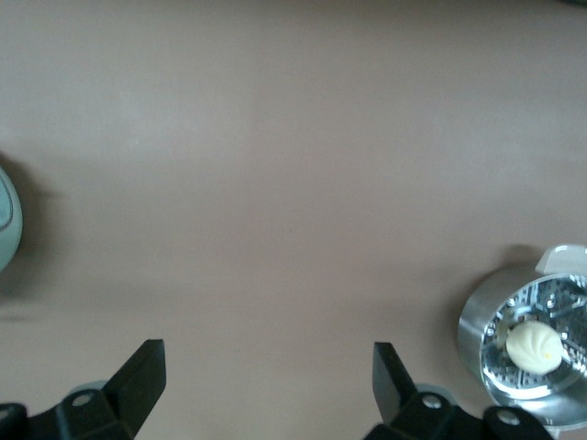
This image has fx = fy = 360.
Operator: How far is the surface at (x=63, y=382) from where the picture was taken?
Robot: About 61.2 cm.
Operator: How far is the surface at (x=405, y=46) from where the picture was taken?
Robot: About 53.2 cm.
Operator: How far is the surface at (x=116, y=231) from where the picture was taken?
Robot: About 57.5 cm.
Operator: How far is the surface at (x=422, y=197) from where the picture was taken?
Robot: About 56.1 cm.
